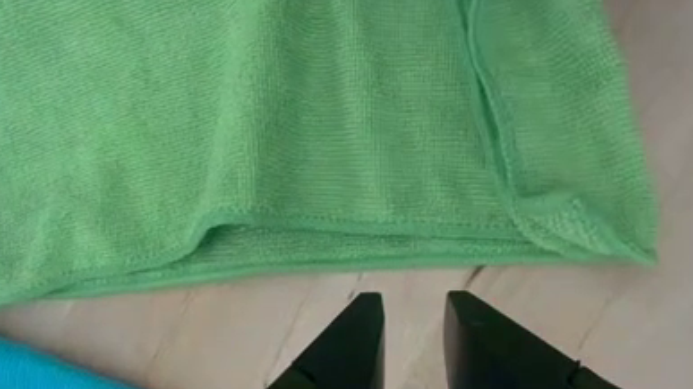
Checking: how far is the spot at (56, 371) from my camera right now?
Options: 113 mm | 24 mm | 52 mm | 247 mm
247 mm
How far back from the spot at (550, 366) is the spot at (321, 97) along the optical axis?
Options: 292 mm | 524 mm | 162 mm | 90 mm
162 mm
Which has the lower depth value, the spot at (495, 135) or the spot at (45, 31)?
Options: the spot at (495, 135) | the spot at (45, 31)
the spot at (495, 135)
The spot at (45, 31) is how far from the spot at (432, 117)?
Options: 107 mm | 310 mm | 63 mm | 182 mm
182 mm
Would you say the spot at (679, 24) sits under 100 mm away from the camera?
Options: No | Yes
No
Camera-to-spot at (432, 117) range?
Options: 51 mm | 227 mm | 24 mm | 107 mm
227 mm
Not the pixel distance, the real one: how far is the spot at (56, 371) from the spot at (550, 366)?
Options: 237 mm | 423 mm | 132 mm
237 mm
